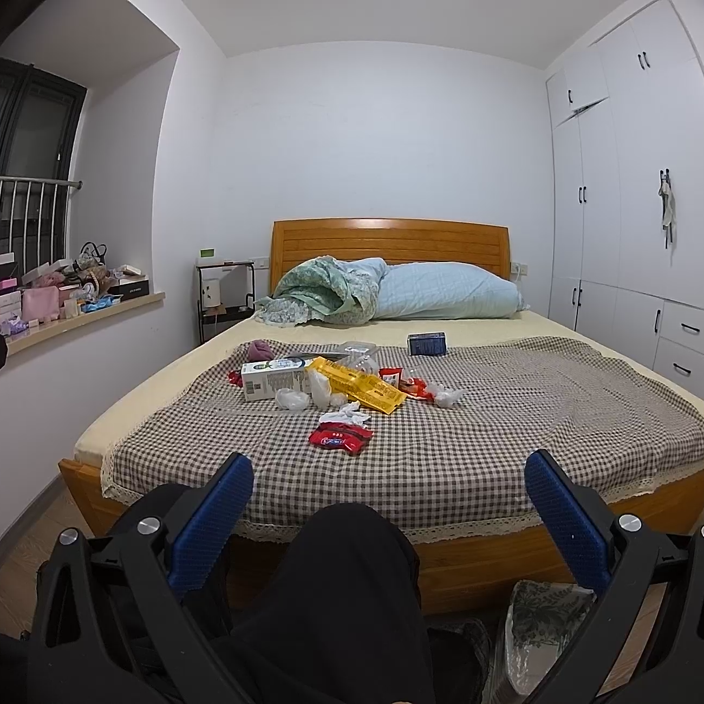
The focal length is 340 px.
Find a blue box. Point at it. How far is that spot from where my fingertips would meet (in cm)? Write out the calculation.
Where the fingertips would meet: at (392, 451), depth ≈ 12.9 cm
Blue box: at (427, 343), depth ≈ 112.3 cm
Ahead = object depth - fingertip depth = 112.3 - 12.9 = 99.4 cm
Right of the fingertips ≈ 12.6 cm
Down from the fingertips ≈ -9.2 cm
Straight-line distance = √(ahead² + right² + down²) = √(99.4² + 12.6² + (-9.2)²) = 100.6 cm
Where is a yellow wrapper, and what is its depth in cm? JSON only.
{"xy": [362, 388], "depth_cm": 71.0}
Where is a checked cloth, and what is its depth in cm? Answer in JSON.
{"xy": [500, 434], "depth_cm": 61.3}
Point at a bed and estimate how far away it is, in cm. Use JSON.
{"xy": [499, 564], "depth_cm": 53.0}
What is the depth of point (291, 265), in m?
2.221
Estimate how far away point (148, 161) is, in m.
1.327
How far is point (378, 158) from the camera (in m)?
2.145
